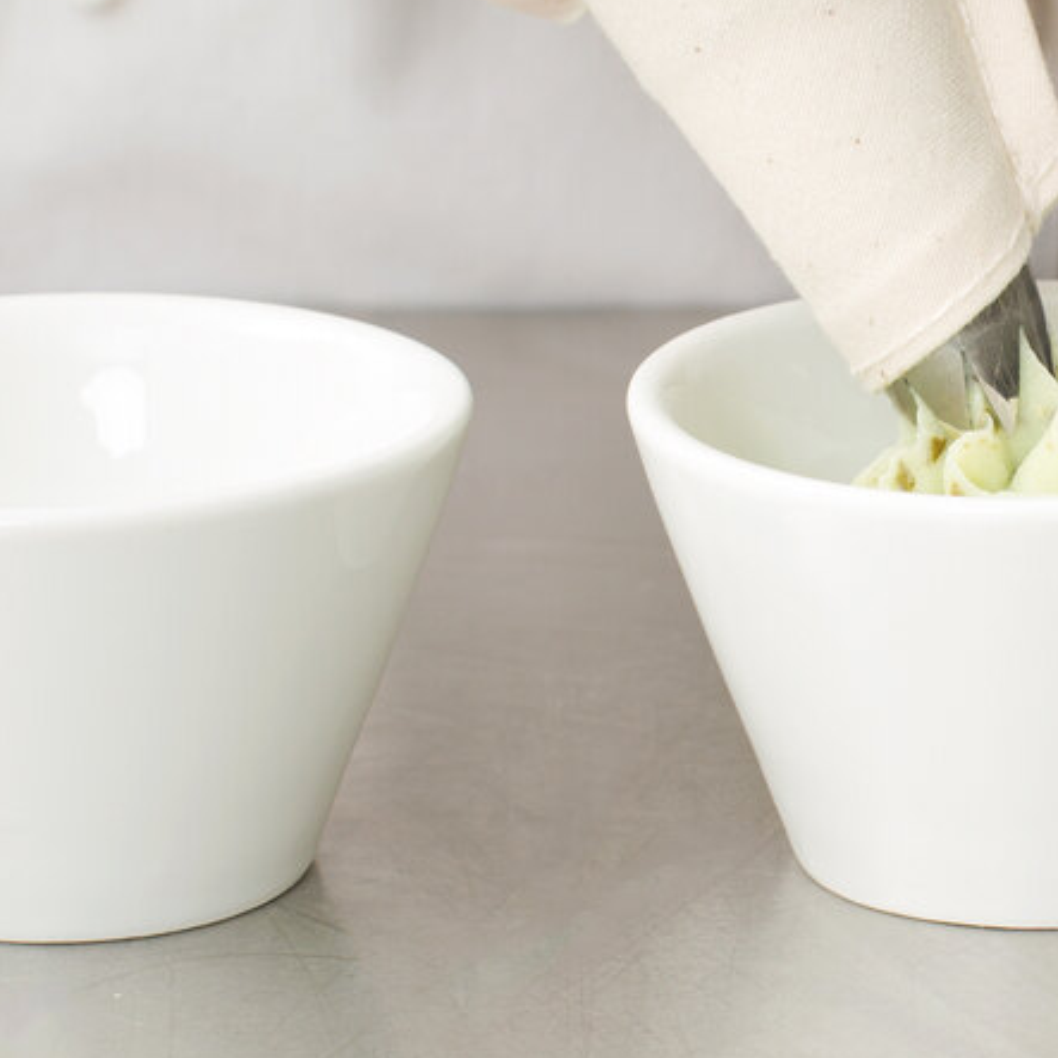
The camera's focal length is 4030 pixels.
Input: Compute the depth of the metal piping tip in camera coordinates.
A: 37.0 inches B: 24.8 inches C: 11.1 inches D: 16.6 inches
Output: D
